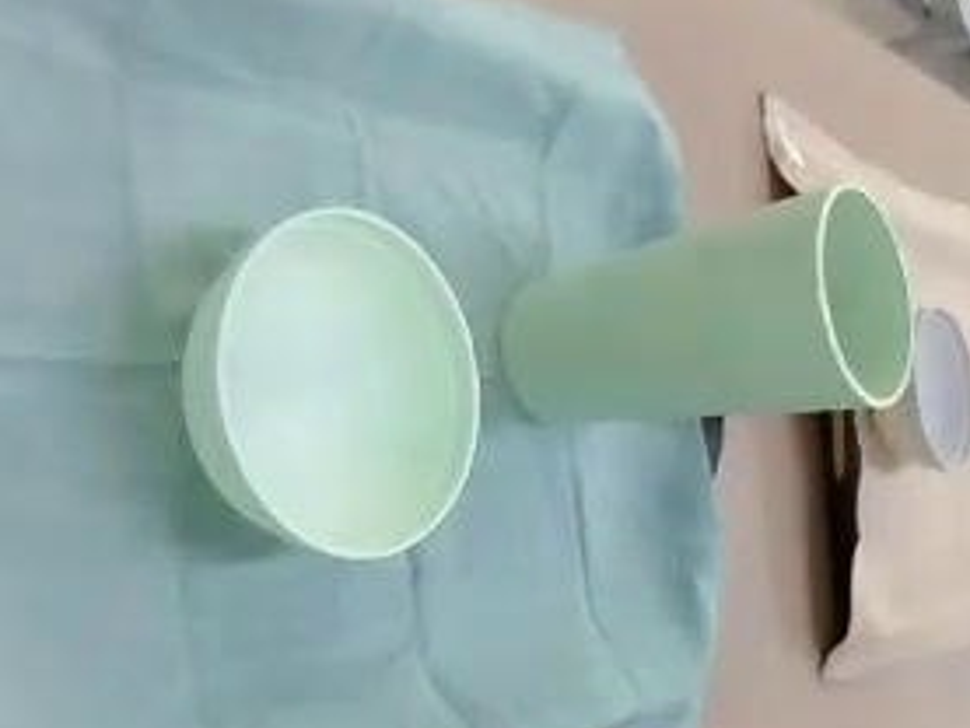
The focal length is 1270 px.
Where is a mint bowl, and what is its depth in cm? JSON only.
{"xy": [327, 379], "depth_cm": 46.2}
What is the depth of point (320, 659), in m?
0.483
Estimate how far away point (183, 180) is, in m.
0.444
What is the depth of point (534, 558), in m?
0.591
